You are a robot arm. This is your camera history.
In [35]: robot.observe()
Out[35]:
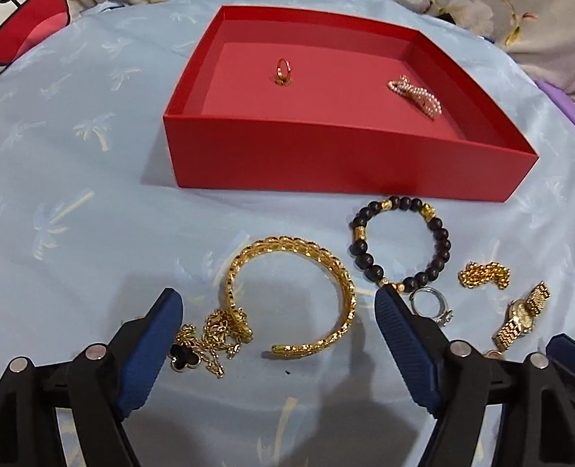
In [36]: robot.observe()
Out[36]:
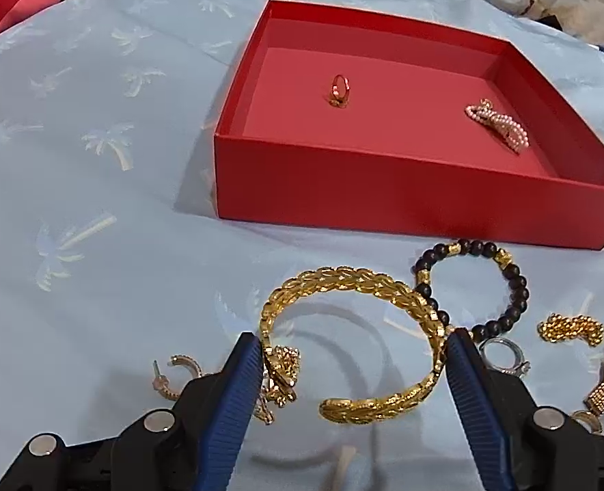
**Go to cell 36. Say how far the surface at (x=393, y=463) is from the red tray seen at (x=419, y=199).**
Roughly 121 millimetres.

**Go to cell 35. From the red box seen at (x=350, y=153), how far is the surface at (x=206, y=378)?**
Roughly 126 millimetres.

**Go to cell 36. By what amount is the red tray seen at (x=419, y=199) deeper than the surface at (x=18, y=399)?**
Roughly 63 millimetres.

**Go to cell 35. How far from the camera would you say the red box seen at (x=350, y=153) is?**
Roughly 149 millimetres.

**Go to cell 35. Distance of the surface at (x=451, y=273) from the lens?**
Roughly 153 millimetres.

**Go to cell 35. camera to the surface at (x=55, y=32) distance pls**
Roughly 290 millimetres.

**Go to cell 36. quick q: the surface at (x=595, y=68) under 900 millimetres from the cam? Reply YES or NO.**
YES.

